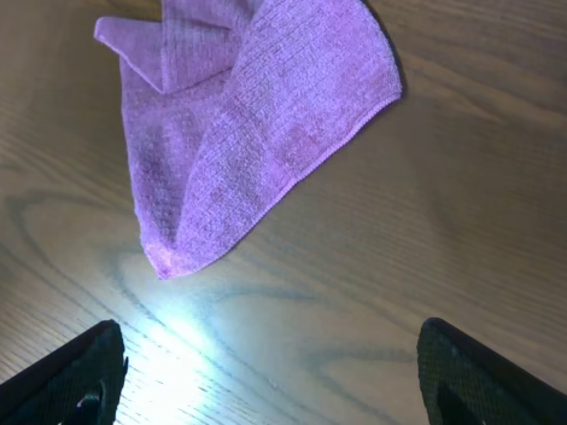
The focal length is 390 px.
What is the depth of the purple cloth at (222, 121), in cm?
33.1
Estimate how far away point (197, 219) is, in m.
0.30
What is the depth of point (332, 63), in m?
0.32
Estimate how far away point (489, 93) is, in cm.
30.4
